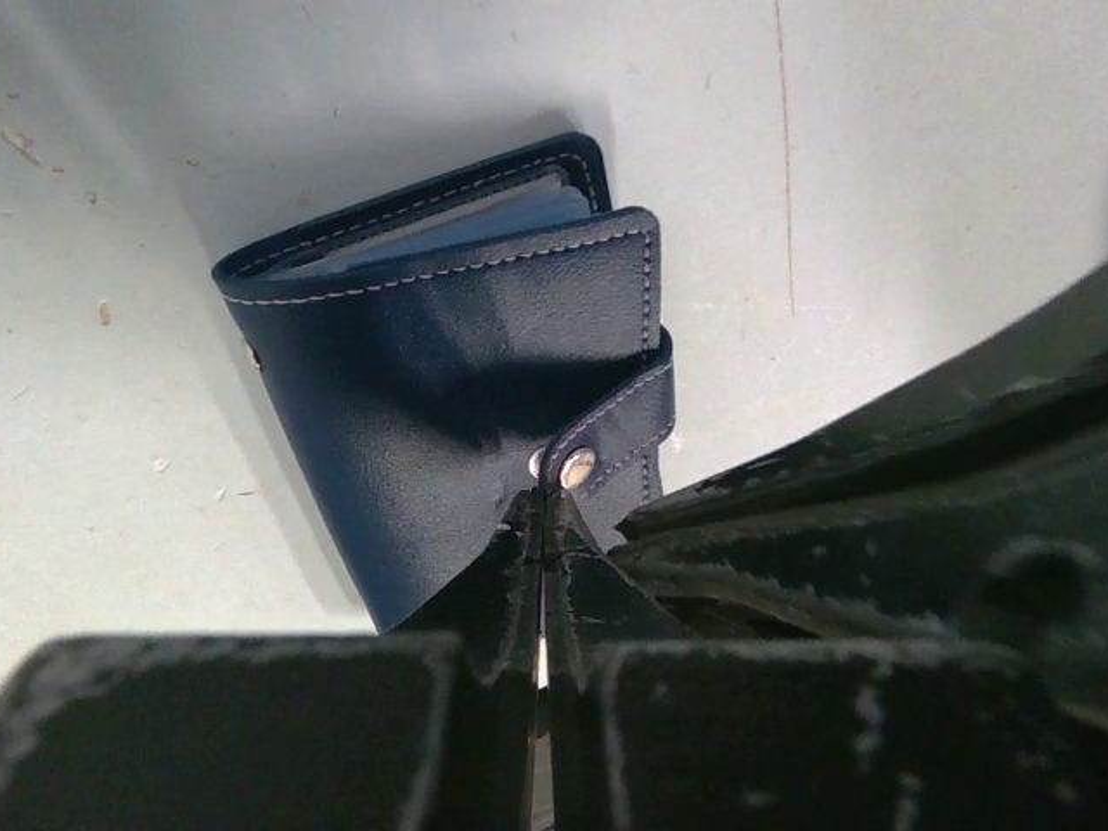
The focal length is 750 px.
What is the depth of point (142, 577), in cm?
16.2
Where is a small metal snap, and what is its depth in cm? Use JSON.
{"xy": [577, 468], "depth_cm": 14.6}
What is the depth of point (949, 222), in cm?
18.4
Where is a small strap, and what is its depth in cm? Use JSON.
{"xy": [627, 423], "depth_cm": 15.0}
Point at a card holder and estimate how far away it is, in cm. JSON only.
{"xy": [464, 359], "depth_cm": 13.8}
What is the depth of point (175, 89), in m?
0.115
